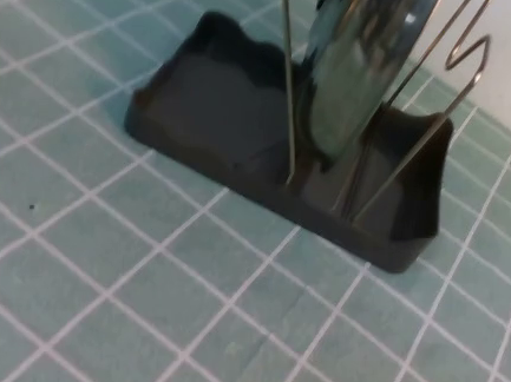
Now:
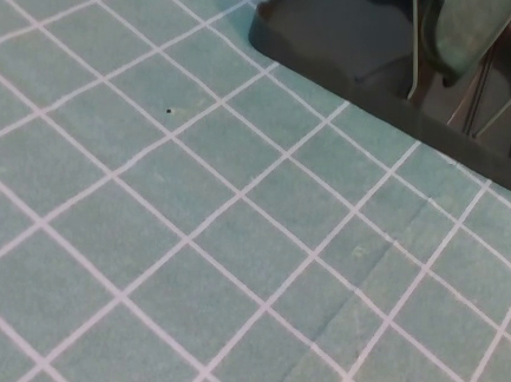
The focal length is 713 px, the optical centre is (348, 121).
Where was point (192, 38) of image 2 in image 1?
[63, 127]
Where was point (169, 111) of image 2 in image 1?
[32, 207]
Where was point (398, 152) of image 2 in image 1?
[277, 239]
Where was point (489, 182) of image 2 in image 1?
[367, 264]
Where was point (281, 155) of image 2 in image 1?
[153, 248]
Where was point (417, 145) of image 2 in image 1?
[296, 230]
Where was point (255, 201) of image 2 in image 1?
[123, 300]
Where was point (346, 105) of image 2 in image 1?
[225, 192]
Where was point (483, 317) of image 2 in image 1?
out of view
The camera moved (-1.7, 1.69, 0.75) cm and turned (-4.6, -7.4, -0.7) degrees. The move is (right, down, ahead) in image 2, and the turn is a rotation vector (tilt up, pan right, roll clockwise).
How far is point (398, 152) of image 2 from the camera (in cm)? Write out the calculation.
Match in image 1: (277, 239)
Lens distortion: small
With the camera's turn undone = (277, 239) rotated by (4.6, 7.4, 0.7) degrees = (369, 180)
Shift in x = 369 - 398 = -29 px
Pixels from centre = 369 - 348 = 21 px
Depth = (focal length · move right - pixels from centre · move ahead) / shift = (713 · (-1.7) - 21 · 0.75) / (-29) = (-1212.1 - 15.75) / (-29) = -1227.85 / (-29) = 42.3 cm
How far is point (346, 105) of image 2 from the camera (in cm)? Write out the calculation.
Match in image 1: (225, 192)
Lens distortion: small
With the camera's turn undone = (225, 192) rotated by (4.6, 7.4, 0.7) degrees = (318, 133)
Shift in x = 318 - 346 = -28 px
Pixels from centre = 318 - 348 = -30 px
Depth = (focal length · move right - pixels from centre · move ahead) / shift = (713 · (-1.7) - (-30) · 0.75) / (-28) = (-1212.1 - (-22.5)) / (-28) = -1189.6 / (-28) = 42.5 cm
